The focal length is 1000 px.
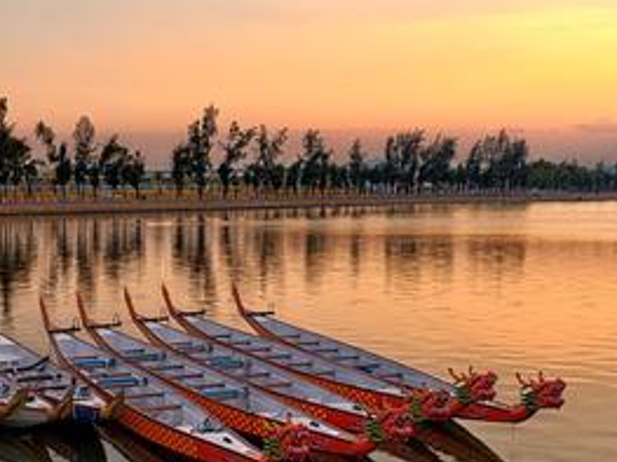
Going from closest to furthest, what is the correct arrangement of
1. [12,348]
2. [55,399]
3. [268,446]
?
1. [268,446]
2. [55,399]
3. [12,348]

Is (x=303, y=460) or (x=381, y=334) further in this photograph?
(x=381, y=334)

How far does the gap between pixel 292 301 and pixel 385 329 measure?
12.7m

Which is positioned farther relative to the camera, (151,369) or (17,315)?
(17,315)

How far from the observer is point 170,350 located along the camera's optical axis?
125 feet

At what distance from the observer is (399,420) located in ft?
85.6

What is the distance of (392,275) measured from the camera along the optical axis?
249 ft

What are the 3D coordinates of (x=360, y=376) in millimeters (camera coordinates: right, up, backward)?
(1635, -4719, -32377)

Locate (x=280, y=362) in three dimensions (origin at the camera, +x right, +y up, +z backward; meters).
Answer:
(-1.00, -4.57, -34.55)

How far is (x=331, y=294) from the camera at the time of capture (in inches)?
2561

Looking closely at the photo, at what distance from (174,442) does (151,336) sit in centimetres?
1444

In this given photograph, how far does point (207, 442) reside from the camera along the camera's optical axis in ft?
80.3

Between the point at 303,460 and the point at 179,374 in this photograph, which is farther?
the point at 179,374

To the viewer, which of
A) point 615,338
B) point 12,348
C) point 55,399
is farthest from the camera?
point 615,338

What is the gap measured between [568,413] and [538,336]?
52.3 ft

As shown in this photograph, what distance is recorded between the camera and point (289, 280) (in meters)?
74.1

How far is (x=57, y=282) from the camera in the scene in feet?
229

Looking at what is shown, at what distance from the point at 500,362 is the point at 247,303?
2295cm

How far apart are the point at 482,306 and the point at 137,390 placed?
33991 mm

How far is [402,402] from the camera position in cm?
2929

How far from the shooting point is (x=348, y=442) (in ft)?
83.1

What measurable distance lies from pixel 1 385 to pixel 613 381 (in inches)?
880

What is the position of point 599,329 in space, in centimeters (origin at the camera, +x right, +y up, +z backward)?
(1424, -491, -5051)
